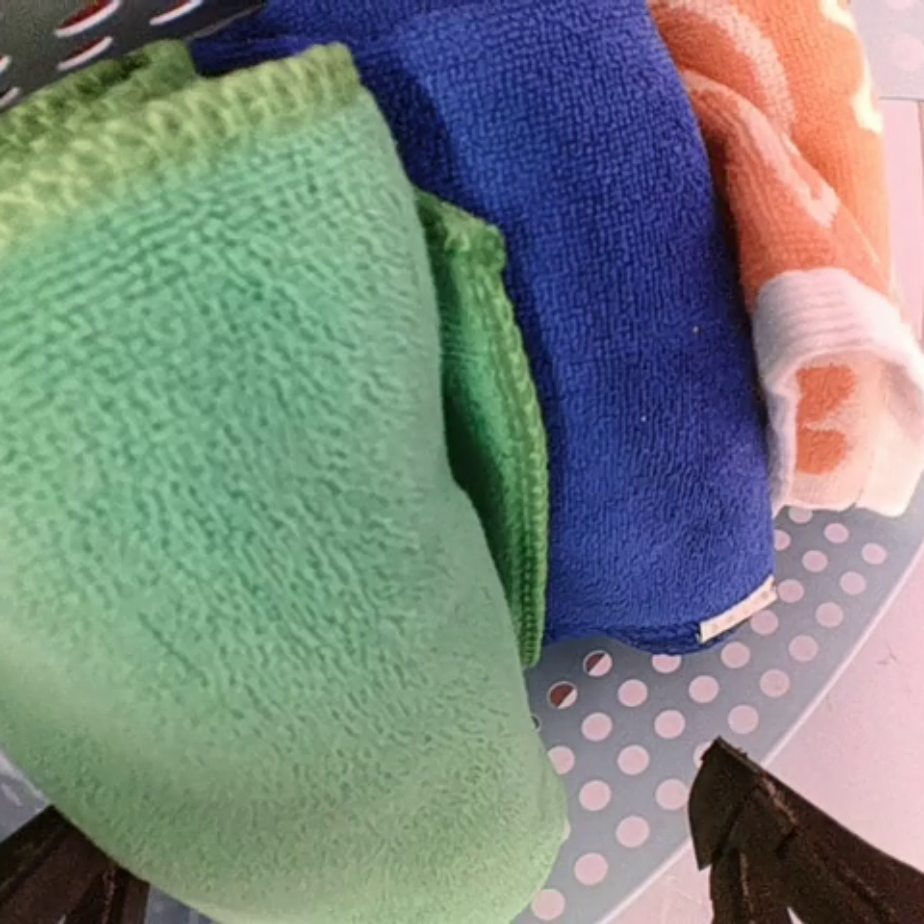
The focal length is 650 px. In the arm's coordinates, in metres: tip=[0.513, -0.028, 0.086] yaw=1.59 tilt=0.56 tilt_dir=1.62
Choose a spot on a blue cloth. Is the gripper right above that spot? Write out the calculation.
Blue cloth: pixel (541, 114)
Where the gripper would land: (426, 807)
Gap right in the image ≈ 0.023 m
Gap up in the image ≈ 0.098 m
Image right, in the arm's axes = (cos(yaw), sin(yaw)) = (cos(1.59), sin(1.59)) = (-0.019, 1.000)
Image up, in the arm's axes = (-sin(yaw), cos(yaw)) = (-1.000, -0.019)
Move = gap right × image right + gap up × image up = 0.023 × (-0.019, 1.000) + 0.098 × (-1.000, -0.019) = (-0.098, 0.021) m
Target = tip + move = (0.513, -0.028) + (-0.098, 0.021) = (0.415, -0.007) m
Length of the move = √((-0.098)² + 0.021²) = 0.100 m
Lined up (within 0.02 m)? 0.100 ≥ 0.02, so no
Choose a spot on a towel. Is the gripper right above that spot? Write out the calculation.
Towel: pixel (118, 422)
Where the gripper would land: (426, 807)
Gap right in the image ≈ -0.030 m
Gap up in the image ≈ 0.071 m
Image right, in the arm's axes = (cos(yaw), sin(yaw)) = (cos(1.59), sin(1.59)) = (-0.019, 1.000)
Image up, in the arm's axes = (-sin(yaw), cos(yaw)) = (-1.000, -0.019)
Move = gap right × image right + gap up × image up = -0.030 × (-0.019, 1.000) + 0.071 × (-1.000, -0.019) = (-0.070, -0.031) m
Target = tip + move = (0.513, -0.028) + (-0.070, -0.031) = (0.443, -0.059) m
Length of the move = √((-0.070)² + (-0.031)²) = 0.077 m
Lined up (within 0.02 m)? 0.077 ≥ 0.02, so no
